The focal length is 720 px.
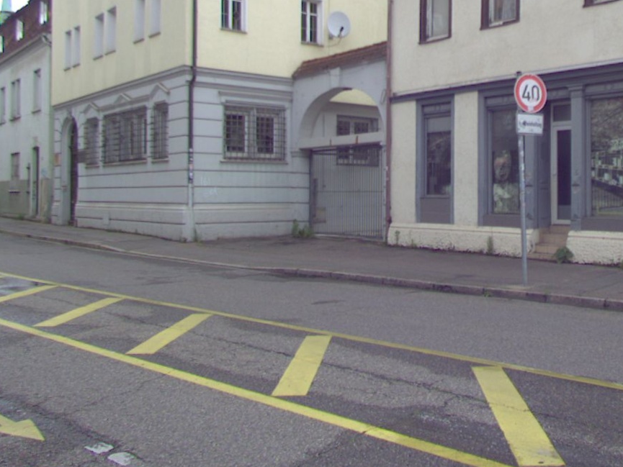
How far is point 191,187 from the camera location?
19.8 m

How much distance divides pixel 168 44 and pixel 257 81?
99.7 inches

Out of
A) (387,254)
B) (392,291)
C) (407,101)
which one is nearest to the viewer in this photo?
(392,291)

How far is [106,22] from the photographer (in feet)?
78.9

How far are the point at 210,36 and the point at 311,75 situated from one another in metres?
2.87

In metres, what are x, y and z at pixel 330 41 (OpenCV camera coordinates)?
(0.57, -5.67, 21.61)

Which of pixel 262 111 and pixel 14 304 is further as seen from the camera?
pixel 262 111

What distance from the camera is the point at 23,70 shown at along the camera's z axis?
3310cm

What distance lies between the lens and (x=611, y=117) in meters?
12.6

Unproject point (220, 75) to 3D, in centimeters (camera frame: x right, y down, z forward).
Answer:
(-243, -418, 1993)

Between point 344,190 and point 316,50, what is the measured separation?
426cm

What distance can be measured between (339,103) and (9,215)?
19981 mm

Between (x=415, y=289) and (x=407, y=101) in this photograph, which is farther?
(x=407, y=101)

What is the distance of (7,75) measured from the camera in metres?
35.6

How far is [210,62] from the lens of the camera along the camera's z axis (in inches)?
775

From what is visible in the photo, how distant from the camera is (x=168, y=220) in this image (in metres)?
20.2

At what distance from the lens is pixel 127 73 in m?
22.6

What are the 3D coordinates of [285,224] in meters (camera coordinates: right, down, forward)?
(-0.71, -0.29, 21.25)

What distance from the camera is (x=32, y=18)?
35.4 m

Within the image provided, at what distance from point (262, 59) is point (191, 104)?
2445mm

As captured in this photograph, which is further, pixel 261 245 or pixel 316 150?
pixel 316 150

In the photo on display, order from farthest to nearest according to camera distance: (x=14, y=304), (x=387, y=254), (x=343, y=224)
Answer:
(x=343, y=224) → (x=387, y=254) → (x=14, y=304)

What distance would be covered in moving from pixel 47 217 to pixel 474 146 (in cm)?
2011
